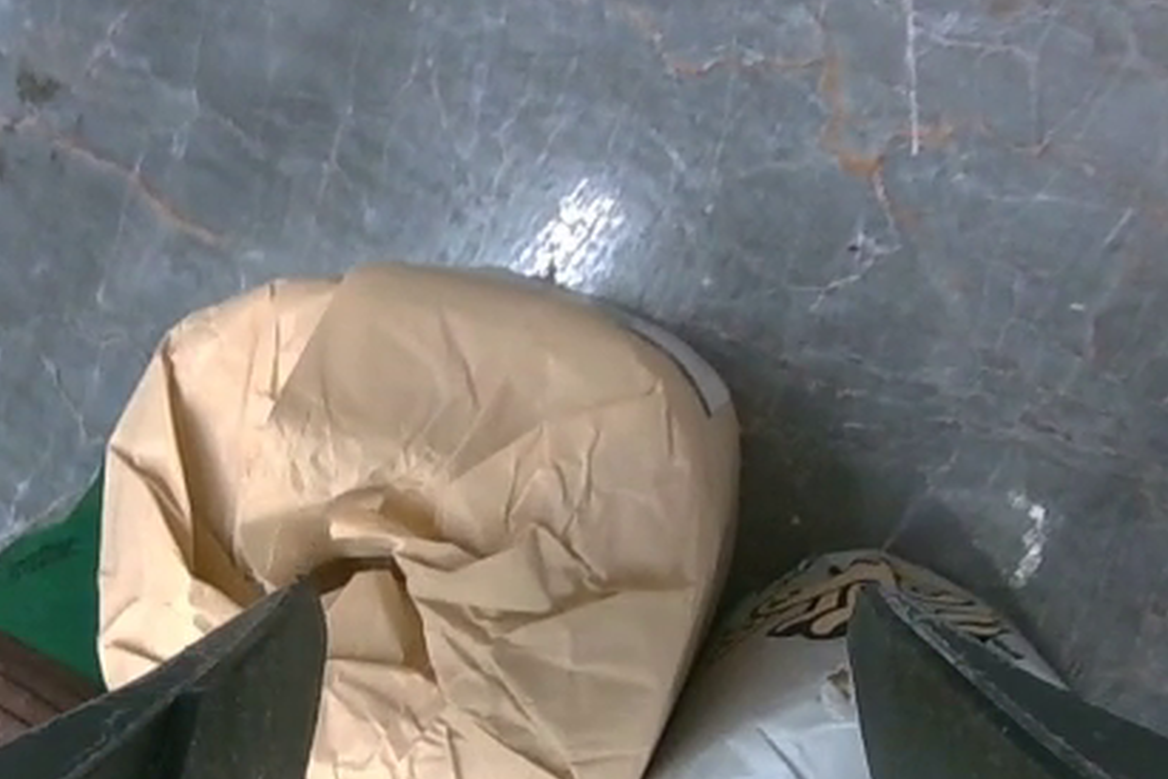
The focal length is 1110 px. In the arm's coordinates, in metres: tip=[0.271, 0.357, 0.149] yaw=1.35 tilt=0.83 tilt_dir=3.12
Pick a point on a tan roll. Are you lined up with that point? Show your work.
Tan roll: at (422, 570)
Where the gripper would land if it went straight down: (610, 590)
Gap right in the picture ≈ -0.026 m
Gap up in the picture ≈ 0.003 m
Picture right, in the arm's axes = (cos(yaw), sin(yaw)) = (cos(1.35), sin(1.35)) = (0.219, 0.976)
Picture up, in the arm's axes = (-sin(yaw), cos(yaw)) = (-0.976, 0.219)
Move = gap right × picture right + gap up × picture up = -0.026 × (0.219, 0.976) + 0.003 × (-0.976, 0.219) = (-0.009, -0.025) m
New position = tip + move = (0.271, 0.357) + (-0.009, -0.025) = (0.262, 0.332) m
Length of the move = √((-0.009)² + (-0.025)²) = 0.027 m
Lined up (within 0.02 m)? 0.027 ≥ 0.02, so no
